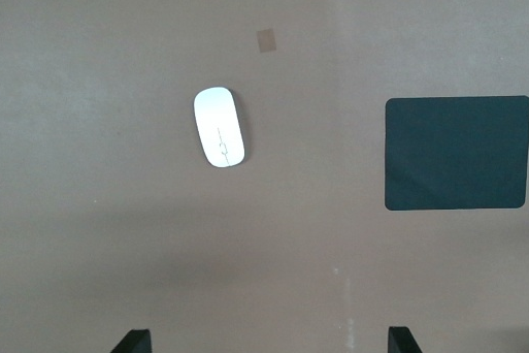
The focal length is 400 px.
> How far into the scene is the white oval mouse seen at (215, 107), counting from the camera?
about 564 mm
> Could you tell me the width of the white oval mouse seen at (215, 107)?
about 60 mm
> Length of the white oval mouse seen at (215, 107)?
about 114 mm
